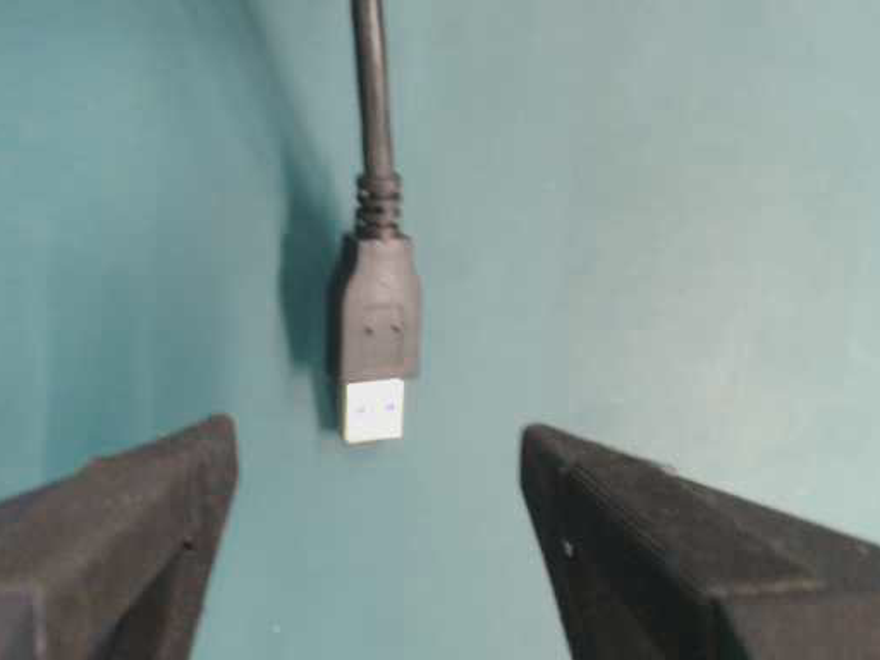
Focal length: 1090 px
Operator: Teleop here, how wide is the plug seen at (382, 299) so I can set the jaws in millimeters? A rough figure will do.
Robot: 14 mm
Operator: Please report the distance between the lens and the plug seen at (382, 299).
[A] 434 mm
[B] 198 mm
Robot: B
